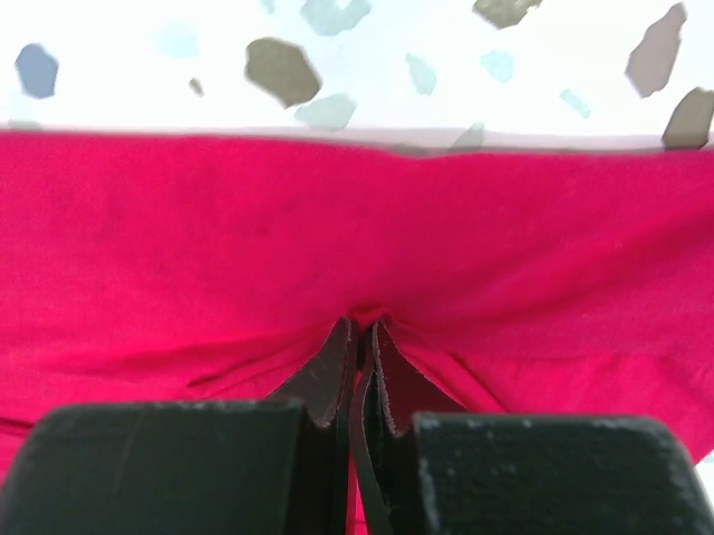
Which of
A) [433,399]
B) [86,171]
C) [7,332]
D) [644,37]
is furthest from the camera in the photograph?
[7,332]

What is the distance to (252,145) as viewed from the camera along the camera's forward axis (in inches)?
5.11

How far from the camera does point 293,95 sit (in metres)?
0.12

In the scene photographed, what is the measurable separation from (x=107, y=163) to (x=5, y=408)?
131 mm

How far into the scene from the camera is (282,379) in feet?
0.54

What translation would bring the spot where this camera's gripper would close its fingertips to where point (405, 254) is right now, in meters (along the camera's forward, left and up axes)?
(-0.009, -0.014, 0.024)

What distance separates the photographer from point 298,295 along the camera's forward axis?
0.15 meters

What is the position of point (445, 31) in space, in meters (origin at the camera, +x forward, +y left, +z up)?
(0.112, -0.021, 0.063)

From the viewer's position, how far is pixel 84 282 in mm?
156

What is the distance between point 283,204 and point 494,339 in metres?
0.09

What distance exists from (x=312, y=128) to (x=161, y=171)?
5.0 cm

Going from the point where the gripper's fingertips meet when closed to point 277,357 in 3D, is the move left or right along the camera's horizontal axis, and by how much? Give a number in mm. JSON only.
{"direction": "left", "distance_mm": 32}

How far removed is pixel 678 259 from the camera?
0.13 meters

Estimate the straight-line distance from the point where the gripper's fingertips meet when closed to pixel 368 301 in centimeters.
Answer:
0.9

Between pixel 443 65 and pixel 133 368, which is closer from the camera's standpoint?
pixel 443 65

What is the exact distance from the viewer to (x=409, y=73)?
0.387ft

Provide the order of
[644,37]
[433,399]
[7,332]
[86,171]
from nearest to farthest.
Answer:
[433,399], [644,37], [86,171], [7,332]

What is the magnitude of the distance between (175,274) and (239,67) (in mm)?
72

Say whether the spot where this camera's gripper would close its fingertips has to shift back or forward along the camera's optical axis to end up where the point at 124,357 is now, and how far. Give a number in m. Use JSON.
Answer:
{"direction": "forward", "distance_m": 0.020}

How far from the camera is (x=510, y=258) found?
0.14 m

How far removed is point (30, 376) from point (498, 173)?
0.20 meters

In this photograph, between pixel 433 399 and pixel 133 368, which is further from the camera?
pixel 133 368

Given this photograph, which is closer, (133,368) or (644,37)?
(644,37)

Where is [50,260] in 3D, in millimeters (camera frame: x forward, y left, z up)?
(153, 111, 5)

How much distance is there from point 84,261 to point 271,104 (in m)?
0.09

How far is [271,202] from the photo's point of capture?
0.14 m

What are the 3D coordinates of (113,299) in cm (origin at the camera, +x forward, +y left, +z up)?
(15.8, 9.2, -0.9)
